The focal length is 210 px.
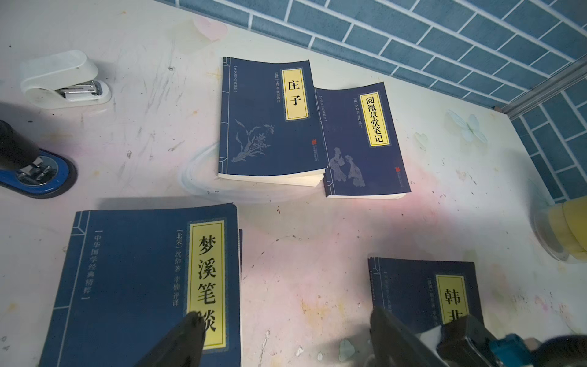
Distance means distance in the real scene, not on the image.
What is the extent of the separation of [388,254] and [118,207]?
1.048 ft

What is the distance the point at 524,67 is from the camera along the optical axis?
0.485 metres

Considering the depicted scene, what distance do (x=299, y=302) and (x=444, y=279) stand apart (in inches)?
8.45

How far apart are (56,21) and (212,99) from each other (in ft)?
0.647

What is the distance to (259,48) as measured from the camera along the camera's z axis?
344 mm

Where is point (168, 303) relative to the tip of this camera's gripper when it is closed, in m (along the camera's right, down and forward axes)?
(-0.091, 0.027, 0.063)

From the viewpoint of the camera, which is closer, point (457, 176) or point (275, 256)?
point (275, 256)

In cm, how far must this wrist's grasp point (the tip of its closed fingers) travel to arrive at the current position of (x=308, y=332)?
14.6

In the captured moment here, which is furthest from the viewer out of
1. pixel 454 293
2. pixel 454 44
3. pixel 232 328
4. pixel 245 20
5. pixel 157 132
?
pixel 454 44

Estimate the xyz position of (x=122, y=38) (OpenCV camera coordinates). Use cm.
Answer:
(-21.6, -19.4, 27.0)

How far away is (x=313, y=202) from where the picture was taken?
0.272m

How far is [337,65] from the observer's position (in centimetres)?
39.5

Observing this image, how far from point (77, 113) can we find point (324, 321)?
338 mm

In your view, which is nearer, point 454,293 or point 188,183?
point 188,183

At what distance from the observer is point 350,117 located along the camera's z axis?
0.333 m

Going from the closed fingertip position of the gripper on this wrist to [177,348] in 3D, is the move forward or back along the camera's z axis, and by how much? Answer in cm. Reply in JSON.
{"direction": "back", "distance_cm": 2.5}

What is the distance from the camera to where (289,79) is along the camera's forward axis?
0.990 ft

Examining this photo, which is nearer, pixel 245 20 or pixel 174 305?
pixel 174 305

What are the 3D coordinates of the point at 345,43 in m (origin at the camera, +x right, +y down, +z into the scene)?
(0.118, -0.289, 0.417)

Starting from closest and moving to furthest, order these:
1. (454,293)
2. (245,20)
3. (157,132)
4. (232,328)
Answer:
1. (232,328)
2. (157,132)
3. (454,293)
4. (245,20)

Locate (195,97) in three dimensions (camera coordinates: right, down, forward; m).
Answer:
(-0.121, -0.122, 0.272)

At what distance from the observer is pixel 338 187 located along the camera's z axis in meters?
0.284

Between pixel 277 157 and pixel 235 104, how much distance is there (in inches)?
3.65

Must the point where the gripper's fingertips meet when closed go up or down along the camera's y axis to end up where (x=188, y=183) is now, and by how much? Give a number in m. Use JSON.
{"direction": "up", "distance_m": 0.063}

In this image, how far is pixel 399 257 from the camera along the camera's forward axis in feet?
0.934

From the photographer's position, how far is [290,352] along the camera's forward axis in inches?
7.96
